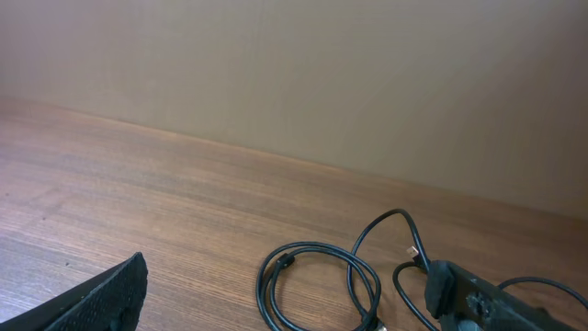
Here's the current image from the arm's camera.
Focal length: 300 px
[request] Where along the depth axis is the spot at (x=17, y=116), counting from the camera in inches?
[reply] About 25.1 in from the camera.
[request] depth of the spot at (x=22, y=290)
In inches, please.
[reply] About 11.0 in from the camera.
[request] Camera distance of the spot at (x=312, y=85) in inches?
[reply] Maybe 23.0 in.
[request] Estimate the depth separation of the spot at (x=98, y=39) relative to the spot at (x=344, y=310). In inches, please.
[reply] The spot at (x=98, y=39) is farther by 12.9 in.
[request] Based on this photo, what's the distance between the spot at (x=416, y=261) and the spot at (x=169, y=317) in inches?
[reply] Around 11.9 in, point to point.
